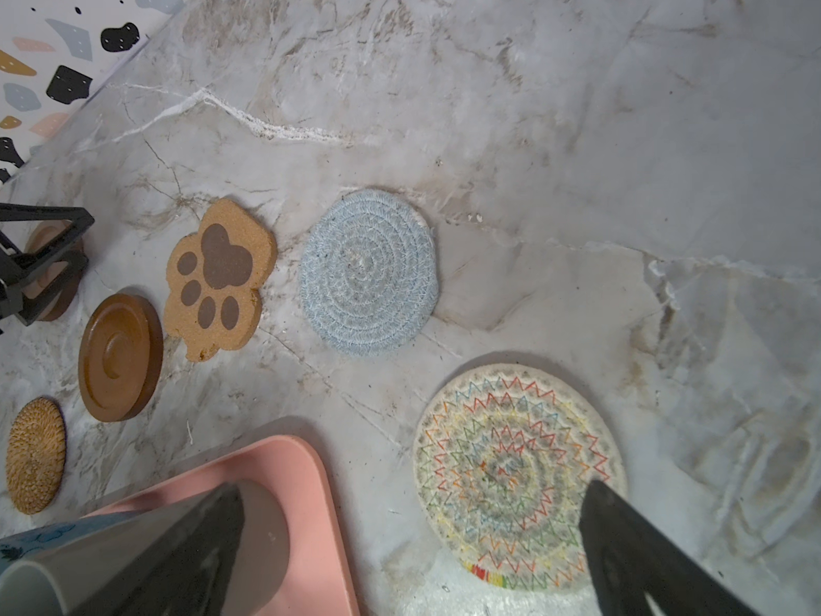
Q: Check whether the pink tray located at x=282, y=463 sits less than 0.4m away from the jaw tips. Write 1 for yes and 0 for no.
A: 1
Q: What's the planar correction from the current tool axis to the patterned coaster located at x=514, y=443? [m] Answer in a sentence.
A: Move the gripper 0.053m right and 0.057m down.
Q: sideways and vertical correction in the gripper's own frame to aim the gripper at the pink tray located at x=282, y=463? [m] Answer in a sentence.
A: It's 0.090m left and 0.112m down.
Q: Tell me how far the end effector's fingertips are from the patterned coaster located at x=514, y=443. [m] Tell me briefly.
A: Approximately 0.106m.
